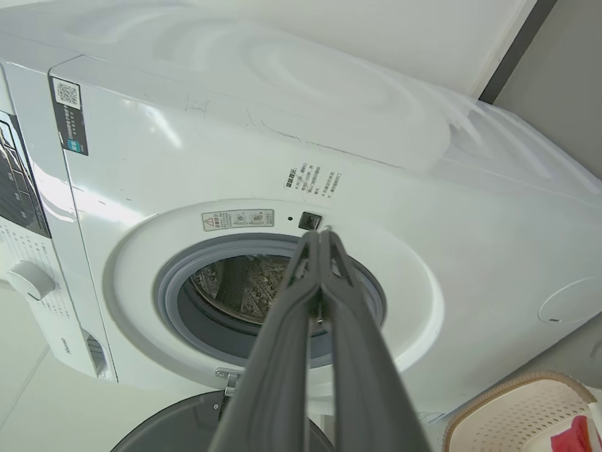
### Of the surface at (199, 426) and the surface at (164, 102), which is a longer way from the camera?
The surface at (199, 426).

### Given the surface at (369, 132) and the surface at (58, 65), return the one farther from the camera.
The surface at (369, 132).

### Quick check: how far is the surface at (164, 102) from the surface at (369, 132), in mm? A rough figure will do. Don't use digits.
One hundred ninety-eight millimetres.

